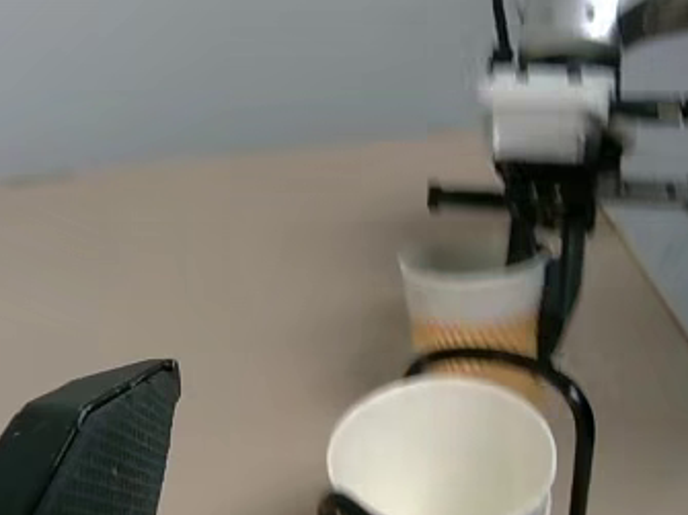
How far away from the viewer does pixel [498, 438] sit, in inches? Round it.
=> 11 inches.
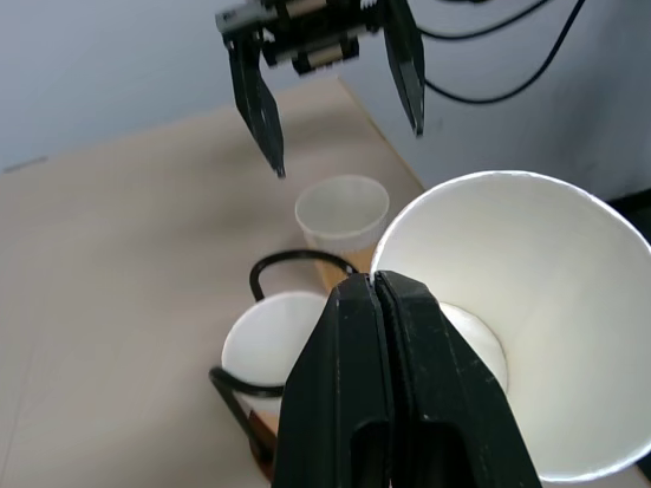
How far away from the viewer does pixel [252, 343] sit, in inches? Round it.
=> 11 inches.
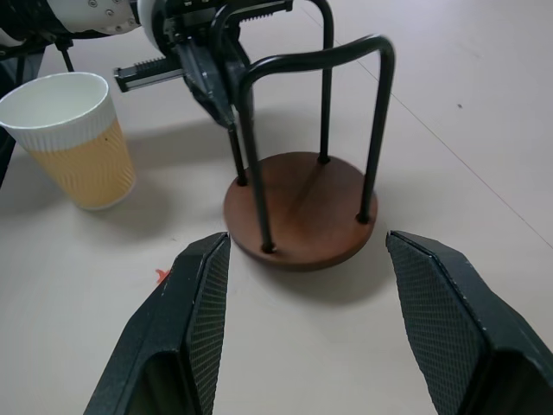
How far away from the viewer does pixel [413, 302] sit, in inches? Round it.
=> 3 inches.
